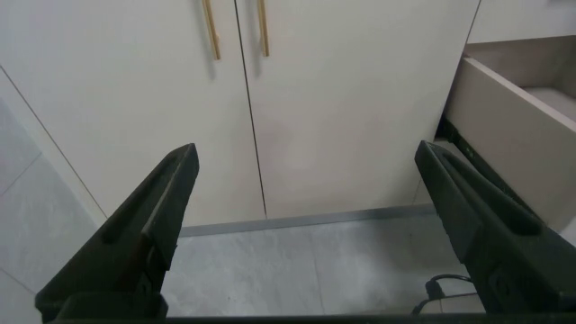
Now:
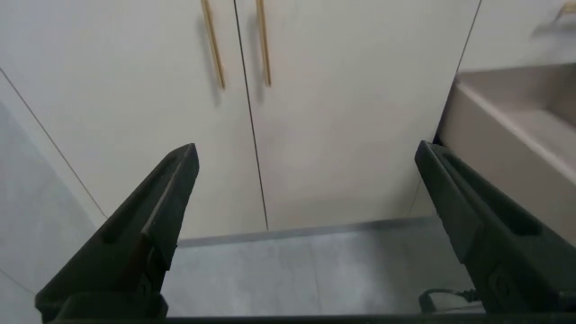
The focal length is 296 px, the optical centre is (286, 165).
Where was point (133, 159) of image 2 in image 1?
[125, 140]
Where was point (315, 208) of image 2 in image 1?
[315, 195]
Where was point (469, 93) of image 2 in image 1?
[481, 67]
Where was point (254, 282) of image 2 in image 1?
[252, 272]
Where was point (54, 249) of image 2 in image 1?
[42, 234]
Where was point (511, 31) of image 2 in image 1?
[524, 1]
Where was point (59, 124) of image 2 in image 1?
[46, 100]
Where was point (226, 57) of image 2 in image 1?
[221, 27]
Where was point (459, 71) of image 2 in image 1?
[468, 45]
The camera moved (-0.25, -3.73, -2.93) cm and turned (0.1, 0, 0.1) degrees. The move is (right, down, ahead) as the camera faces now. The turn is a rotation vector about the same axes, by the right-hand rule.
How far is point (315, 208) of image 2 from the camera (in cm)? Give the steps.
In image 1: (315, 195)
Lens distortion: small
With the camera's turn undone = (315, 195) rotated by (-0.1, 0, -0.1) degrees = (315, 195)
Parallax in y = 195 - 208 = -13 px
Pixels from centre = 195 - 165 = 30 px
Depth = (focal length * move down - pixels from centre * move ahead) / parallax = (296 * (-3.73) - 30 * (-2.93)) / (-13) = (-1104.08 - (-87.9)) / (-13) = -1016.18 / (-13) = 78.2 cm
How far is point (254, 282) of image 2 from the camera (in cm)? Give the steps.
In image 1: (252, 272)
Lens distortion: small
With the camera's turn undone = (252, 272) rotated by (-0.1, 0, -0.1) degrees = (252, 273)
Parallax in y = 273 - 282 = -9 px, too small to triangulate
Depth ~ 82.7 cm
